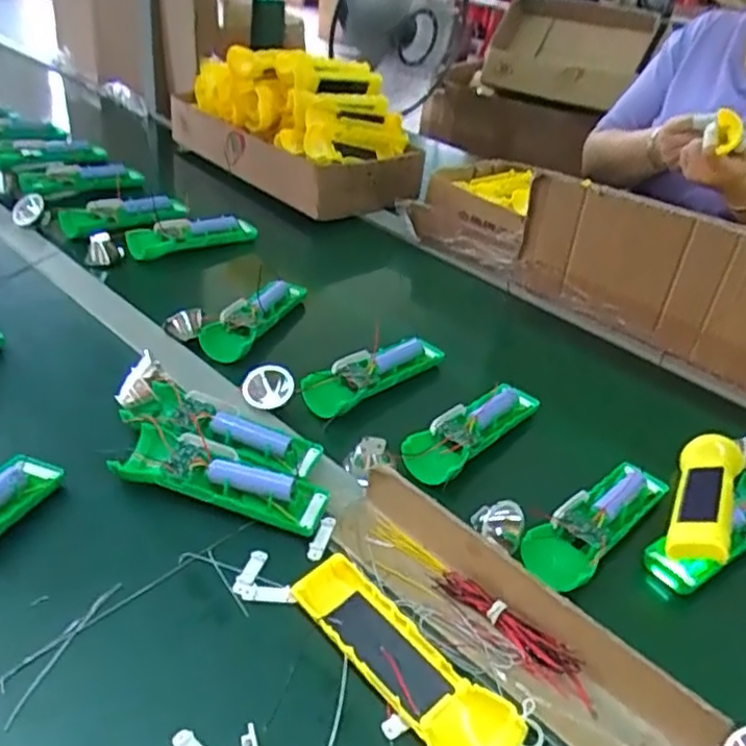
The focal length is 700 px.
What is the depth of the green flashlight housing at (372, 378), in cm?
68.1
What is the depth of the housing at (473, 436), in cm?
62.6
